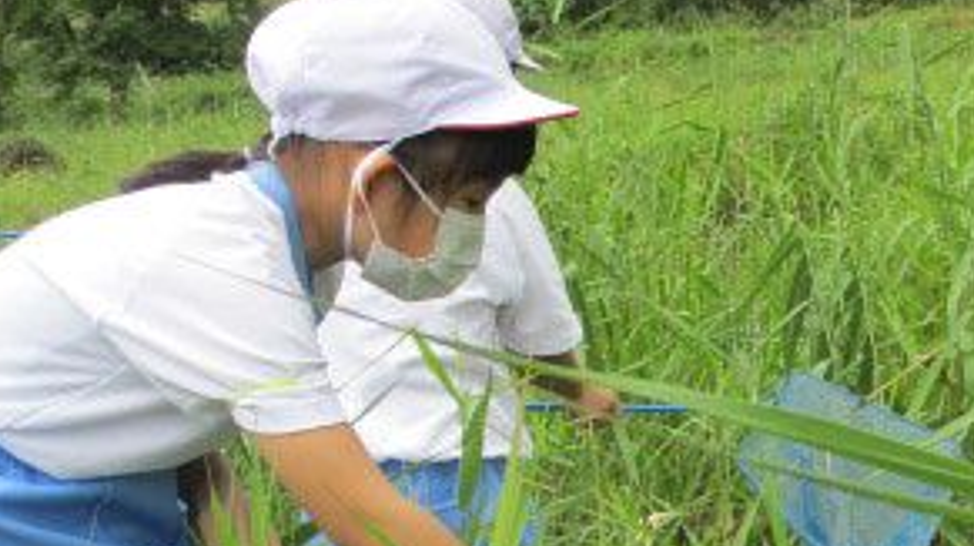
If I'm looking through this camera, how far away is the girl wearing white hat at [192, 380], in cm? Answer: 179.9 cm
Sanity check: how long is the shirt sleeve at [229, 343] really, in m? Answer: 0.185 m
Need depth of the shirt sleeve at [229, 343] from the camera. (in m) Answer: 1.795 m
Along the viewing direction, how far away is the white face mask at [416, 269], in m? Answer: 1.897 m
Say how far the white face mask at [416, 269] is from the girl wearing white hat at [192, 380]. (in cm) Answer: 21.1 cm
